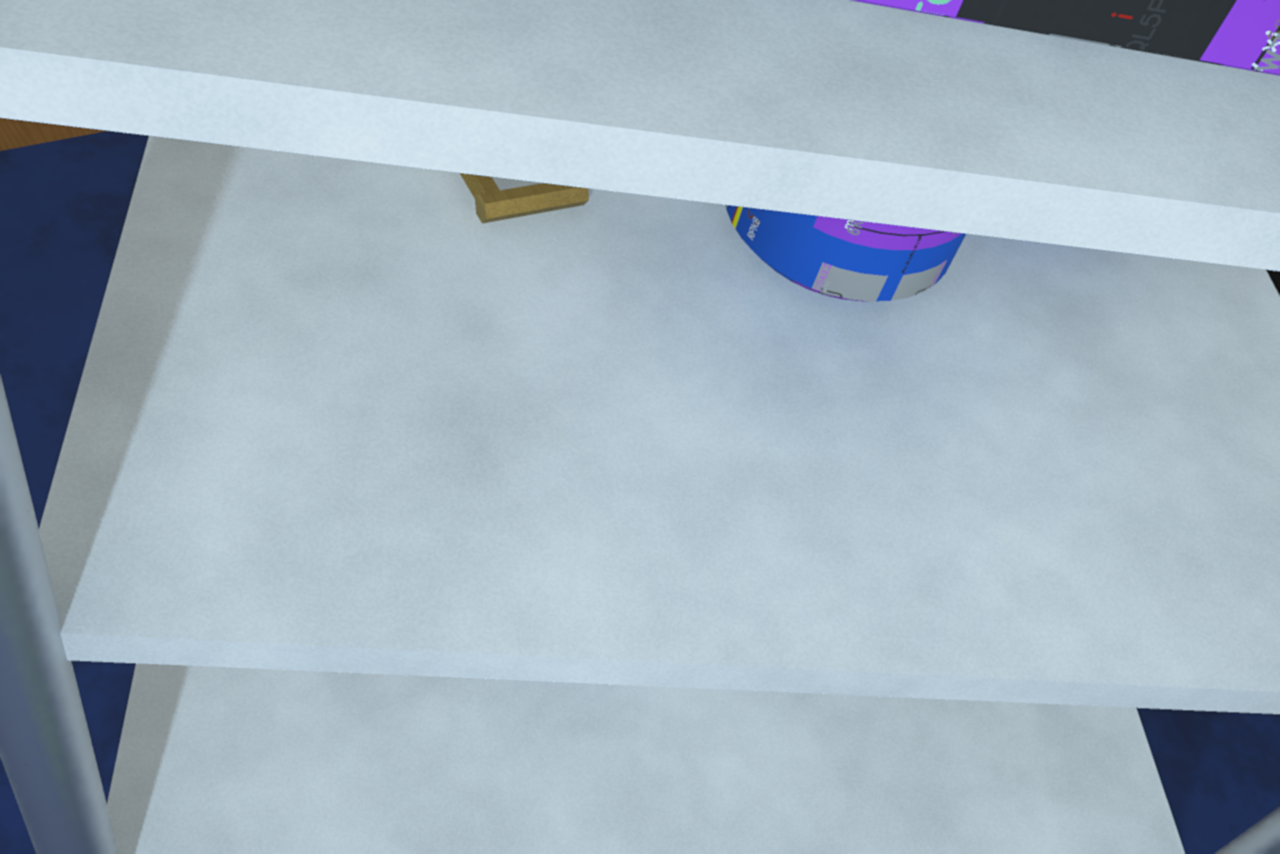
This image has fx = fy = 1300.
(1) Which is the far one, the point at [1154, 743] or the point at [1027, 668]?
Solution: the point at [1154, 743]
(2) What's the camera's distance to the point at [924, 762]?
Solution: about 46.9 cm
(3) How far does the camera sit from the point at [1115, 174]?
Solution: about 20.2 cm
(4) Taking depth into account, what's the distance between the point at [1094, 581] and the point at [1027, 668]?
Solution: about 3.8 cm
(5) What's the camera depth reading for the point at [740, 181]?
Solution: about 19.2 cm
(6) The point at [174, 635] is how far from the camera?
Solution: about 28.1 cm
(7) Estimate how far from the lens the point at [1094, 581] is.
Solution: about 34.4 cm
